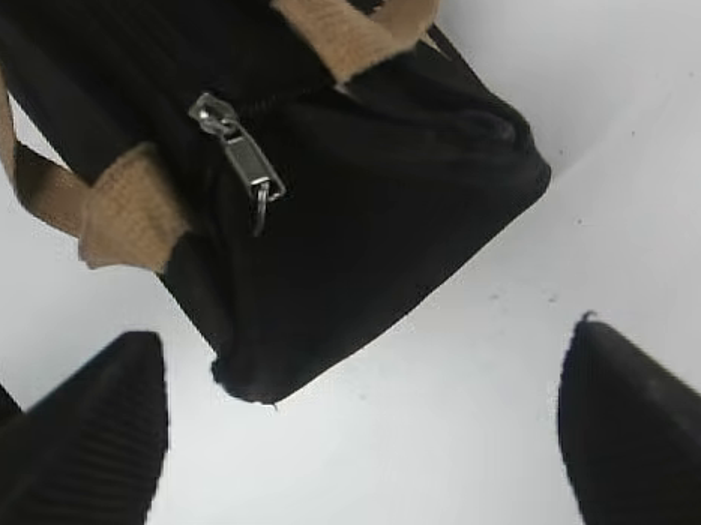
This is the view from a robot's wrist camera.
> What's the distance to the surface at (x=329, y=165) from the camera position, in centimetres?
22.4
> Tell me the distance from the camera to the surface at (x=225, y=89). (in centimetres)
22.3
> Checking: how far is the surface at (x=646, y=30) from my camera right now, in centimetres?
32.5
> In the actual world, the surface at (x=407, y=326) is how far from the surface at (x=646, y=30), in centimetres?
17.3
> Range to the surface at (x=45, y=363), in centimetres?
38.9
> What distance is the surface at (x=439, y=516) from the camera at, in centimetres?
35.5
